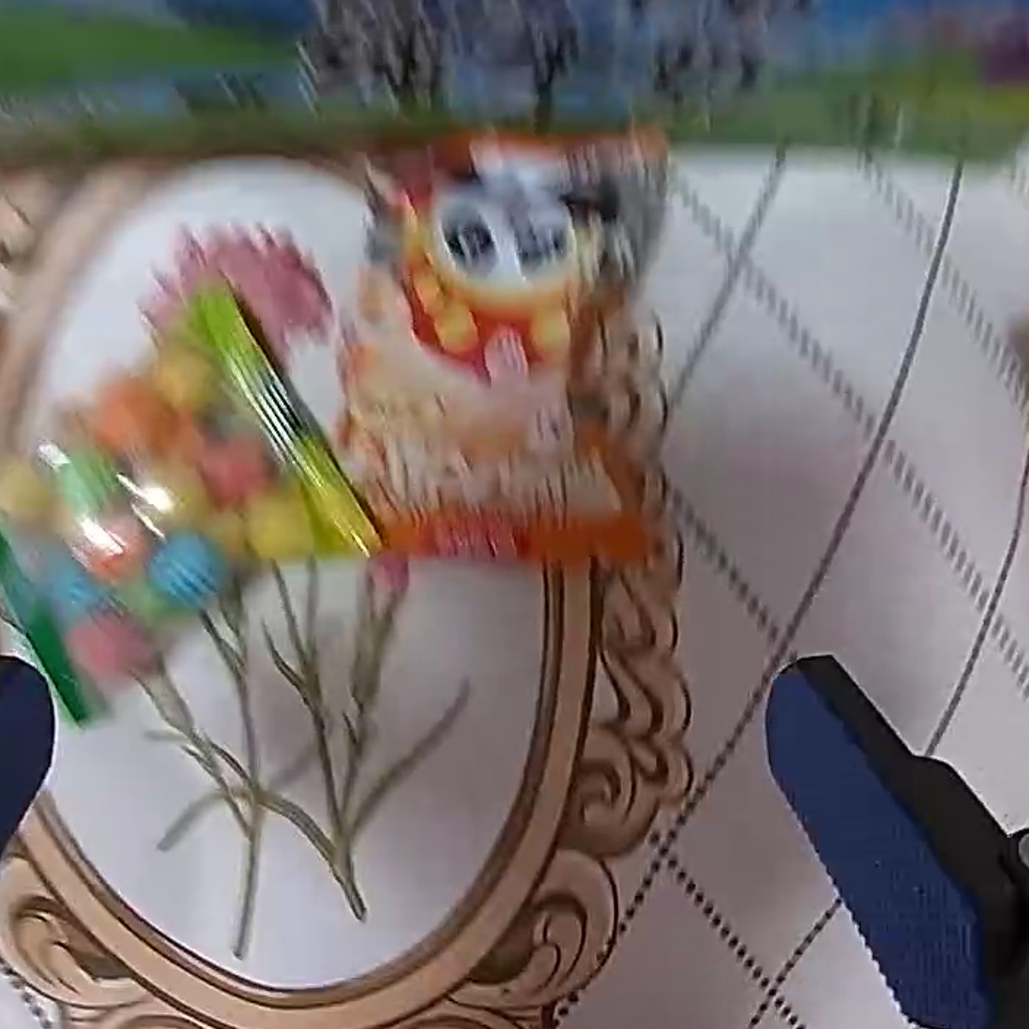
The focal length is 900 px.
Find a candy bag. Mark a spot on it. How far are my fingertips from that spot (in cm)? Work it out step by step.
Where the fingertips would meet: at (388, 636), depth ≈ 13.1 cm
Candy bag: at (500, 246), depth ≈ 21.3 cm
Ahead = object depth − fingertip depth = 21.3 − 13.1 = 8.2 cm
Right of the fingertips ≈ 2.7 cm
Down from the fingertips ≈ -7.2 cm
Total distance = √(ahead² + right² + down²) = √(8.2² + 2.7² + (-7.2)²) = 11.2 cm
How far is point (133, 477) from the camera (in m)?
0.199
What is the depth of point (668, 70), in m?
0.181
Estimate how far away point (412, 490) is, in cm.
20.1
